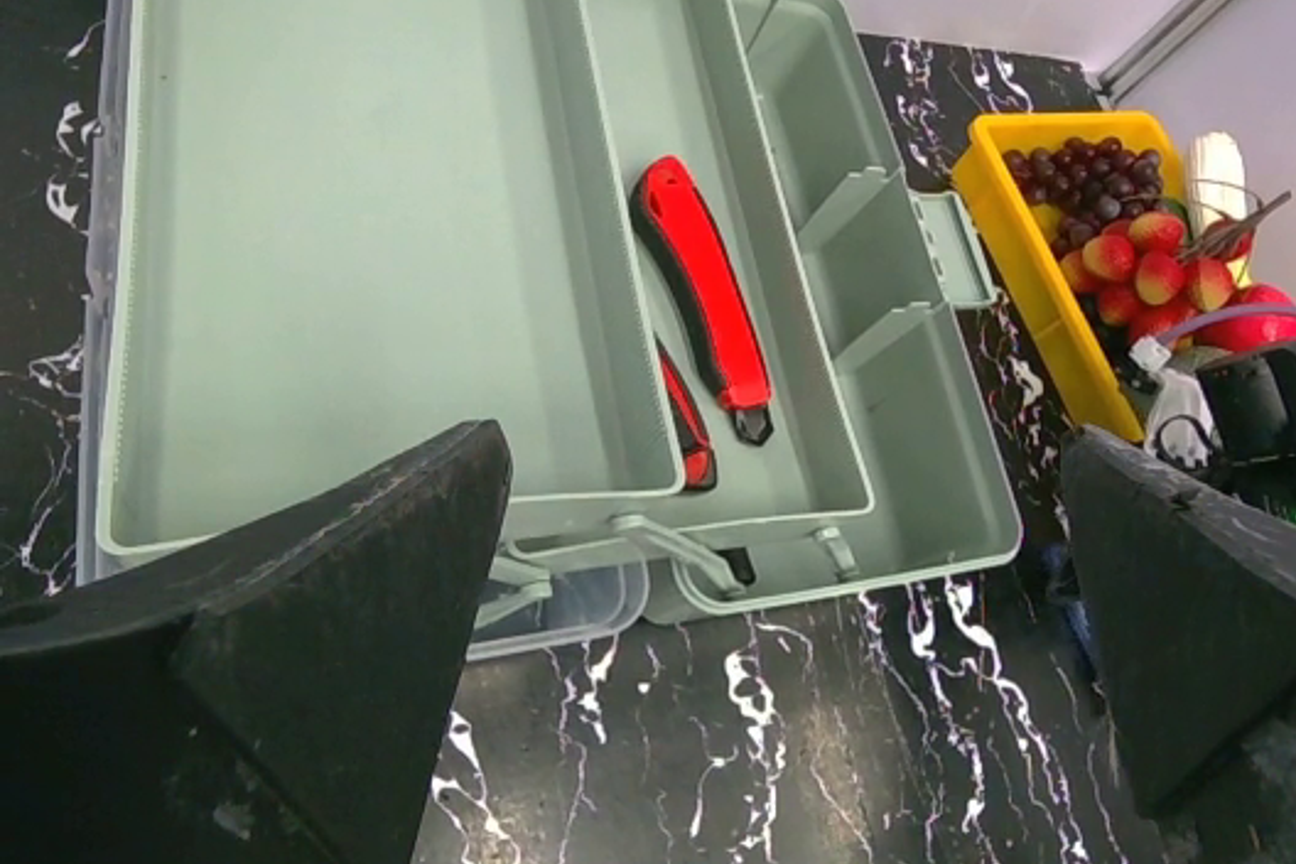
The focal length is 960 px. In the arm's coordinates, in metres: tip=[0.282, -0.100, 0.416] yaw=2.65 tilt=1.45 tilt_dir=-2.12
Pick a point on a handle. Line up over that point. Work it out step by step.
Handle: pixel (673, 224)
Spot straight below the gripper: (494, 695)
Gap right in the picture ≈ 0.058 m
Gap up in the picture ≈ 0.243 m
Picture right, in the arm's axes = (cos(yaw), sin(yaw)) = (cos(2.65), sin(2.65)) = (-0.882, 0.472)
Picture up, in the arm's axes = (-sin(yaw), cos(yaw)) = (-0.472, -0.882)
Move = gap right × picture right + gap up × picture up = 0.058 × (-0.882, 0.472) + 0.243 × (-0.472, -0.882) = (-0.166, -0.187) m
New position = tip + move = (0.282, -0.100) + (-0.166, -0.187) = (0.116, -0.287) m
Distance to move = √((-0.166)² + (-0.187)²) = 0.250 m
Lined up to begin with (within 0.02 m)? 0.250 ≥ 0.02, so no
